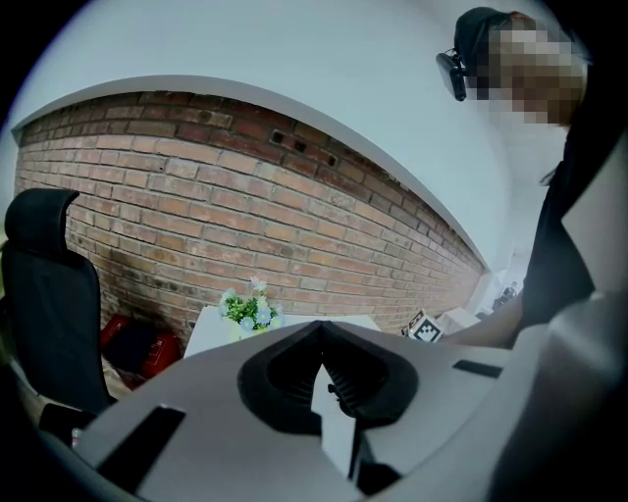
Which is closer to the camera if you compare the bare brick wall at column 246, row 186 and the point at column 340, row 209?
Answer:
Should be the bare brick wall at column 246, row 186.
